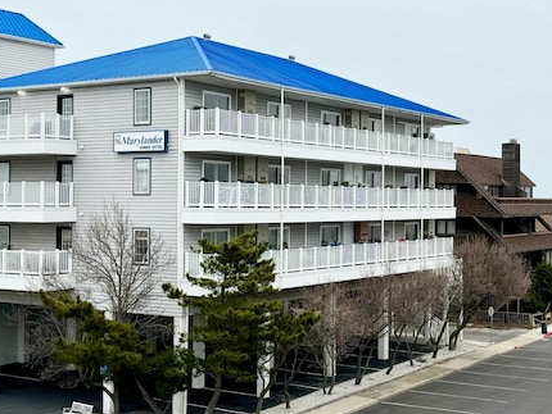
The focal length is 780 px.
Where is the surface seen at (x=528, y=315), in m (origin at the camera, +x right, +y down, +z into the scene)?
(18.02, 7.81, 54.84)

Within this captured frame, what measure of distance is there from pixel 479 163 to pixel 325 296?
113 ft

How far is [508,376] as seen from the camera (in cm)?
3812

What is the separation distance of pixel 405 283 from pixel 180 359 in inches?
570

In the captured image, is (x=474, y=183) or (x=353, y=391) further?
(x=474, y=183)

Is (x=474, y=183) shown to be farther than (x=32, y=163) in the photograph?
Yes

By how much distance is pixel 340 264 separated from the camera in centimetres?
3671

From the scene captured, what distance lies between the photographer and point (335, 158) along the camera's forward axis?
37125 millimetres

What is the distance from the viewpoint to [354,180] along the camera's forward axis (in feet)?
138

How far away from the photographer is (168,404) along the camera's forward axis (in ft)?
93.3

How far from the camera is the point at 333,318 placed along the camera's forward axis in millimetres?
32325

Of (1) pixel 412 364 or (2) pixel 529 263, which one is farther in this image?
(2) pixel 529 263

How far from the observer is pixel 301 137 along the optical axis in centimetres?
3490

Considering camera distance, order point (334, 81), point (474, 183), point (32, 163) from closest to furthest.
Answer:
point (32, 163) < point (334, 81) < point (474, 183)

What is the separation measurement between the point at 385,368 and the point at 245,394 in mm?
8982

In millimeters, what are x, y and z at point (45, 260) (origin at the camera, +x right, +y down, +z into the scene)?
(-9366, 2200, 32618)

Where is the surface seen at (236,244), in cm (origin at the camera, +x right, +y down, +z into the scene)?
(-130, 125, 2635)

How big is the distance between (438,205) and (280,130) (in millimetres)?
17115

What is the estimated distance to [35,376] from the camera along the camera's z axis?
39202 millimetres

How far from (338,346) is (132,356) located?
10516mm

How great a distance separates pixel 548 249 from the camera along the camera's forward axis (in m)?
61.9

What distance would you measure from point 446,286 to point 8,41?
26.6 meters

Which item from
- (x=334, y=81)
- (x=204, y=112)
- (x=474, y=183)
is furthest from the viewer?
(x=474, y=183)
